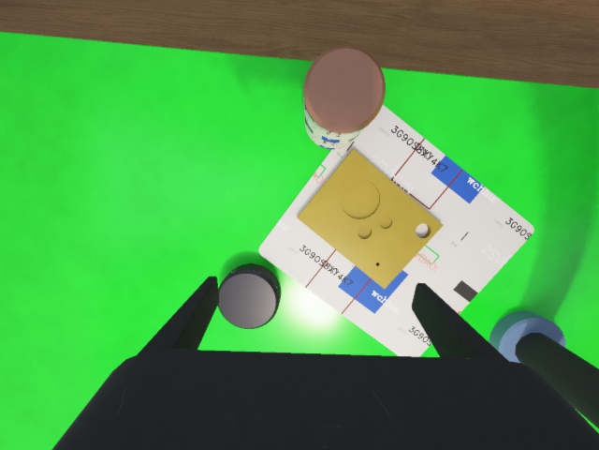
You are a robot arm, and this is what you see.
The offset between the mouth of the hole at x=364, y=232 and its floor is 0.2 inches.
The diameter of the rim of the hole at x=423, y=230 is 0.8 inches.
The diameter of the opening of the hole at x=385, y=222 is 0.7 inches.
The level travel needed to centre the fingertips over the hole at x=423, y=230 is 6.0 inches.
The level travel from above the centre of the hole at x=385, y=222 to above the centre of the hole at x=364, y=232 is 1.2 inches.
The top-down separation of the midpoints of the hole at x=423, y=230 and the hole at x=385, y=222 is 2.0 inches.
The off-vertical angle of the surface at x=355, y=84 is 90 degrees.
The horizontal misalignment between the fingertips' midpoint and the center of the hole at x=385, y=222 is 4.0 inches.
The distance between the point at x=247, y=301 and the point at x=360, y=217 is 7.4 inches.
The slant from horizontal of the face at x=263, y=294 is 0 degrees.
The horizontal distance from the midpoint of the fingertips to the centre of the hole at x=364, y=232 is 2.9 inches.
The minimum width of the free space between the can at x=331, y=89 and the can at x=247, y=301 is 7.2 inches.
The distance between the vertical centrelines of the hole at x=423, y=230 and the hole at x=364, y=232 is 3.1 inches.
